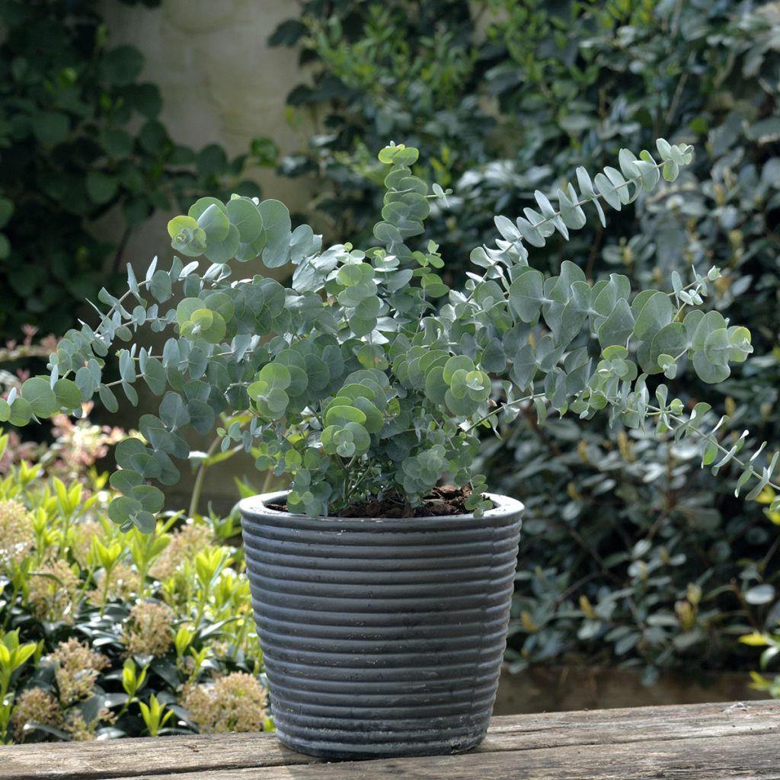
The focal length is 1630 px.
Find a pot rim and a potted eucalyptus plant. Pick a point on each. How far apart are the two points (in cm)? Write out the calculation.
Pot rim: pixel (273, 497), depth: about 185.5 cm
Potted eucalyptus plant: pixel (388, 429), depth: about 169.9 cm
Gap in the image plane: about 15.4 cm
Depth gap = 185.5 - 169.9 = 15.6 cm
Total distance = sqrt(gap in the image plane^2 + depth gap^2) = sqrt(15.4^2 + 15.6^2) = 21.9 cm
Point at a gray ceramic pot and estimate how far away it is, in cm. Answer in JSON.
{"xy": [381, 626], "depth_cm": 167.9}
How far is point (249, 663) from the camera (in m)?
2.375
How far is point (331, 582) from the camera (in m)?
1.688
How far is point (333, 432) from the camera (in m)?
1.629
